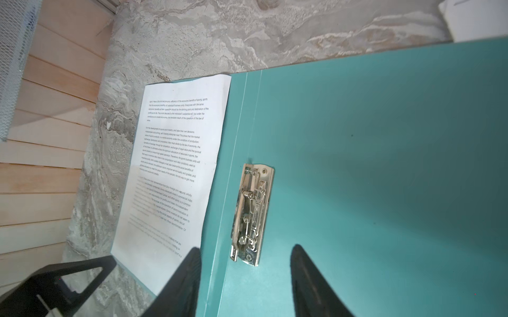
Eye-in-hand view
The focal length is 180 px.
Q: how far away is the silver metal clip at (256,181) from the camera in this shot
Tell me briefly.
A: Roughly 7.6 in from the viewpoint.
Q: Could you tell me the width of the silver metal clip at (256,181)? Answer in a sentence.
A: My estimate is 1.3 in.
